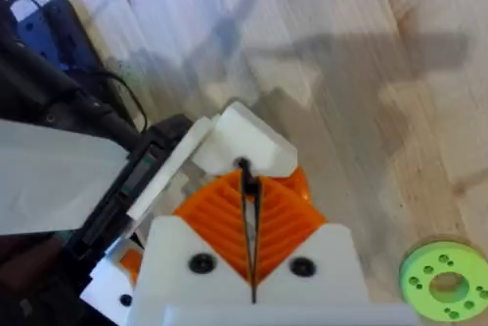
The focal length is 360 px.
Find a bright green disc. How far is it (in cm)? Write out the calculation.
Pixel: (448, 278)
Opposite edges: (415, 249), (478, 312)
Span in pixels = sqrt((478 - 415)**2 + (312 - 249)**2) = 89 px
Actual span ~ 9.0 cm
Distance = focal length * actual span / span in pixels = 360 * 9.0 / 89 = 36.4 cm
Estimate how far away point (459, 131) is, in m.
0.34
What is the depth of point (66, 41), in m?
0.38
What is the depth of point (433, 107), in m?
0.34
